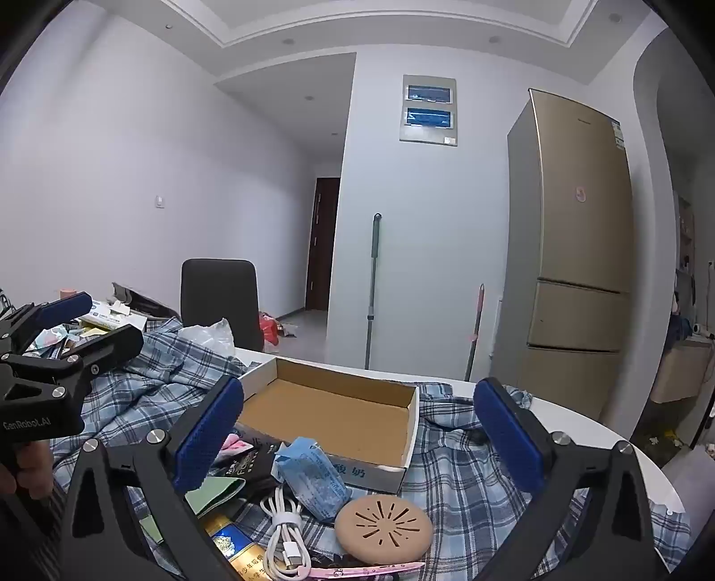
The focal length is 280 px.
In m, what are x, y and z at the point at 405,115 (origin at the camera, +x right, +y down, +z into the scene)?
(0.286, -1.060, 1.319)

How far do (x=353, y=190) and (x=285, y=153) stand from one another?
88.75 inches

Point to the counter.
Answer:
[577, 425]

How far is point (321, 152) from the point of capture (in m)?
3.71

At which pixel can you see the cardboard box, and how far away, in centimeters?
(331, 409), 37.6 centimeters

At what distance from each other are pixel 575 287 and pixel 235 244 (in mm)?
2711

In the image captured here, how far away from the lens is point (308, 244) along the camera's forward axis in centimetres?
431.9

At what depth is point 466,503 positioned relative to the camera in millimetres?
201

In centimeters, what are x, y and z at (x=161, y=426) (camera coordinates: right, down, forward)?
(-24.5, 16.1, 25.3)

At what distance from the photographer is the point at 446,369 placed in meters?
1.44

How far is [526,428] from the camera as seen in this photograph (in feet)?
0.23

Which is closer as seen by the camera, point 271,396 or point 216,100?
point 271,396

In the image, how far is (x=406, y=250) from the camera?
4.683ft

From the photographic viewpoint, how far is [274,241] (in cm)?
325.6

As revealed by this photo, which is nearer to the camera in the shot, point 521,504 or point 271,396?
point 521,504

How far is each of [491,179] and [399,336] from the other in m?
1.02

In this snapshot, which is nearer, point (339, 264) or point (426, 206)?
point (426, 206)

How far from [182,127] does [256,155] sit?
1.12 m

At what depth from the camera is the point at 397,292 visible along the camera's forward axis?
1460 mm
